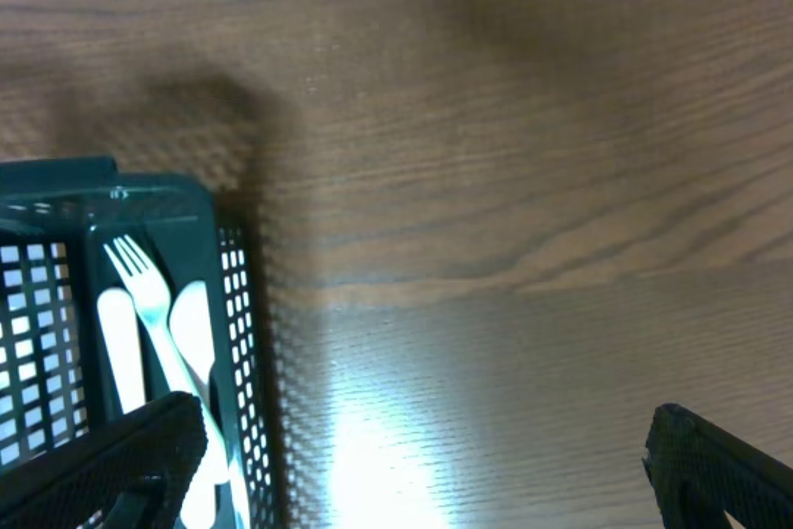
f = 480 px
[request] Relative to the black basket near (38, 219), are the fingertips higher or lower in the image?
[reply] lower
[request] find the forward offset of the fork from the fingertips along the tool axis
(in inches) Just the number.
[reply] 7.3
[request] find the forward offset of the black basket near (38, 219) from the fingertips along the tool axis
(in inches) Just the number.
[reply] 6.5
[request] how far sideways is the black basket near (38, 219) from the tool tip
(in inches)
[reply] left by 8.0
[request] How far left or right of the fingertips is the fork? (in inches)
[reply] left by 6.8
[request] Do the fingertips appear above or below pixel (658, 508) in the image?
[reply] above
